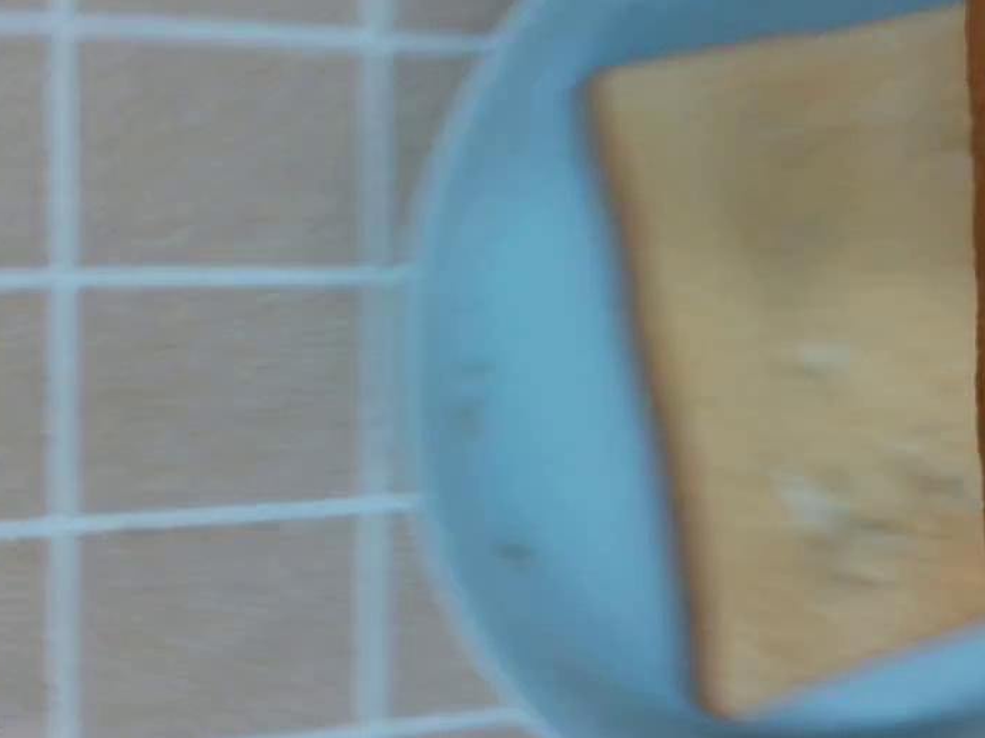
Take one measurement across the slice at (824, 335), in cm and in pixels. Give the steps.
Physical size ≈ 12.1 cm
Opposite edges: (773, 42), (881, 658)
Size in pixels = √((881 − 773)² + (658 − 42)²) = 625 px
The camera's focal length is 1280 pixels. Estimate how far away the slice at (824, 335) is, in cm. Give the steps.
Distance from the camera = focal length × physical size ÷ size in pixels = 1280 × 12.1 ÷ 625 = 24.8 cm
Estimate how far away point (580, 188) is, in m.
0.238
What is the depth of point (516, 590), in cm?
23.4
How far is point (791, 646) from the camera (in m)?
0.249
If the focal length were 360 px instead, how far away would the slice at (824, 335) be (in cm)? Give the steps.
Distance from the camera = focal length × physical size ÷ size in pixels = 360 × 12.1 ÷ 625 = 7.0 cm
